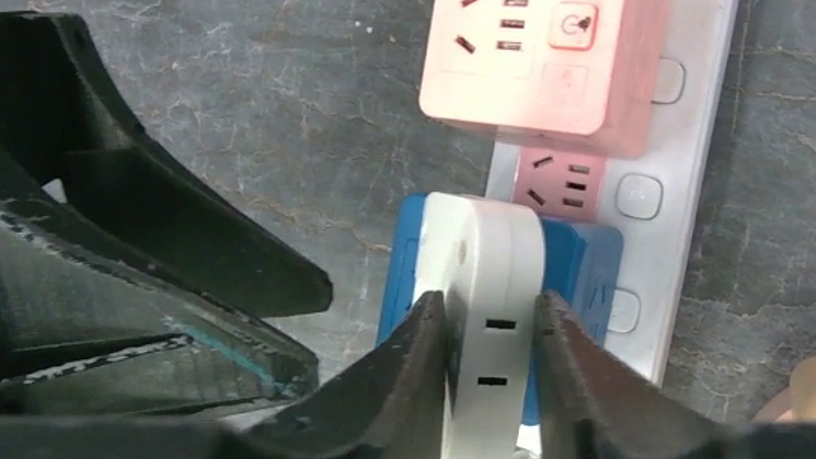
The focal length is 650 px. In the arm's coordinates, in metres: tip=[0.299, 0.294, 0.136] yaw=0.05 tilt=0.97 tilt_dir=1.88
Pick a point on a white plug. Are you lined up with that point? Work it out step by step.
White plug: at (480, 258)
Spot straight below the gripper: (490, 303)
Offset right in the image ≈ 0.003 m
Offset up in the image ≈ 0.011 m
Image right, in the arm's axes = (cos(yaw), sin(yaw)) = (cos(0.05), sin(0.05)) = (0.999, 0.050)
Image up, in the arm's axes = (-sin(yaw), cos(yaw)) = (-0.050, 0.999)
Move = offset right * image right + offset up * image up = 0.003 * (0.999, 0.050) + 0.011 * (-0.050, 0.999) = (0.002, 0.011) m
Target = tip + move = (0.299, 0.294) + (0.002, 0.011) = (0.301, 0.305) m
Length of the move = sqrt(0.002^2 + 0.011^2) = 0.011 m
Lined up (within 0.02 m)? 0.011 < 0.02, so yes
